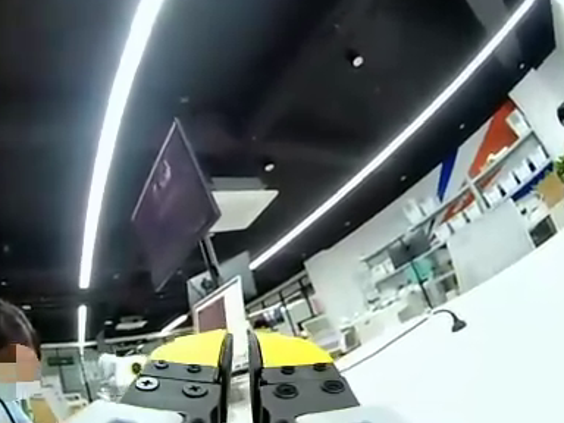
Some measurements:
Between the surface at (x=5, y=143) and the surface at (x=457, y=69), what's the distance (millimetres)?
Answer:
The segment joining the surface at (x=5, y=143) and the surface at (x=457, y=69) has a length of 5278 millimetres.
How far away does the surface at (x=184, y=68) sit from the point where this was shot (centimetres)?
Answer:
The surface at (x=184, y=68) is at a depth of 226.0 centimetres.
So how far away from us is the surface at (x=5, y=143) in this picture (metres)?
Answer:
The surface at (x=5, y=143) lies at roughly 1.951 metres from the camera.
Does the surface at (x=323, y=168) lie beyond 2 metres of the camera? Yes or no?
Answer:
Yes
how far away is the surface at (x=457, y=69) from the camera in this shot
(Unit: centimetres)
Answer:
The surface at (x=457, y=69) lies at roughly 335.9 centimetres from the camera.
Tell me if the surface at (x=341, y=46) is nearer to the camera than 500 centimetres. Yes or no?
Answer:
Yes
